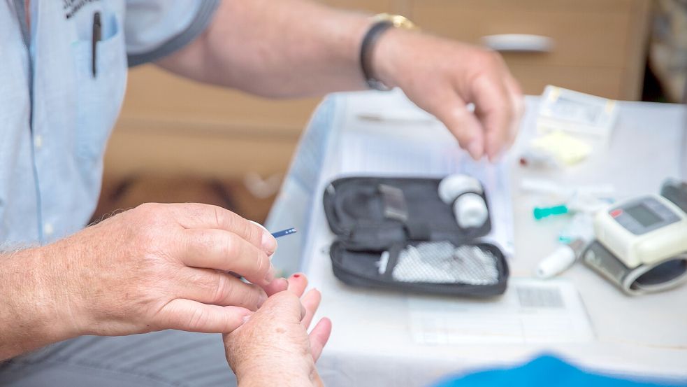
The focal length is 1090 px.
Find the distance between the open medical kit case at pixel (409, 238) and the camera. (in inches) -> 37.4 in from the camera.
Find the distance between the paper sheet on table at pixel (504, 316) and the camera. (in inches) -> 35.0 in from the camera.
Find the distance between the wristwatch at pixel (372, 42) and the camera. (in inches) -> 44.4 in from the camera.
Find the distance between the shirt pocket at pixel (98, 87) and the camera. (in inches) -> 41.3 in from the camera.
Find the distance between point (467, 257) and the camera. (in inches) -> 36.1 in from the camera.
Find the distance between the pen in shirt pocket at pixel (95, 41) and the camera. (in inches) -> 40.5 in from the camera.
